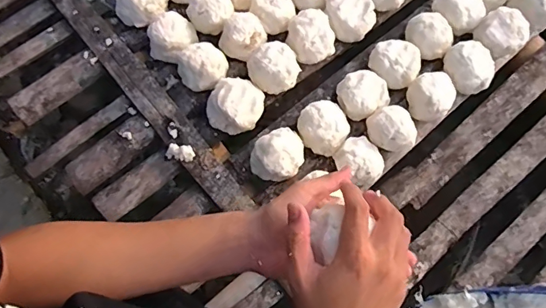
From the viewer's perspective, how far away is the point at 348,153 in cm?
63.1

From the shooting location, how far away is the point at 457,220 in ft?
2.152

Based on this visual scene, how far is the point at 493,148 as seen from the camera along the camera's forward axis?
2.272ft

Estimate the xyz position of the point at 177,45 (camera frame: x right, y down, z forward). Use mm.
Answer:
(-140, -159, 660)

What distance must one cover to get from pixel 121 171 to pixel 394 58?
43.6cm

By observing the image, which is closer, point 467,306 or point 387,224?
point 387,224

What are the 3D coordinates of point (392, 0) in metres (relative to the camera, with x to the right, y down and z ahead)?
(0.187, -0.240, 0.703)

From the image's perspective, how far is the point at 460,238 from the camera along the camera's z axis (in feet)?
2.157

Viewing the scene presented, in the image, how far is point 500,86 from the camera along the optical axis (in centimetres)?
72.0

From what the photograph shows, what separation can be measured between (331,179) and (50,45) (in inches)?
20.46

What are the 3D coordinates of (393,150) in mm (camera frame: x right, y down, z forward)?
(179, -5, 664)

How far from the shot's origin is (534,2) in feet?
2.266

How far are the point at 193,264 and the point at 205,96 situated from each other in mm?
322

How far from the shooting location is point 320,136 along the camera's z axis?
63.8cm

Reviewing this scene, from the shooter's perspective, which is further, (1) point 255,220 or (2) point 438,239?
(2) point 438,239

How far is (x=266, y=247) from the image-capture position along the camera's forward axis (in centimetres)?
42.4

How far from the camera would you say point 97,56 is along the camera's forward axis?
0.692m

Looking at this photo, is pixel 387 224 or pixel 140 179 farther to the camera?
pixel 140 179

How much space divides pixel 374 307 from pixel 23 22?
66.6 centimetres

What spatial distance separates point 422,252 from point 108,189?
1.500 ft

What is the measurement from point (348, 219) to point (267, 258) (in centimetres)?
8.9

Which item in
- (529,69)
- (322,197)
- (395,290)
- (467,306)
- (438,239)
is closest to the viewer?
(395,290)

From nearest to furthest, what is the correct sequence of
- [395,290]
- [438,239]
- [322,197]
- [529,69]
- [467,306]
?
[395,290], [322,197], [467,306], [438,239], [529,69]
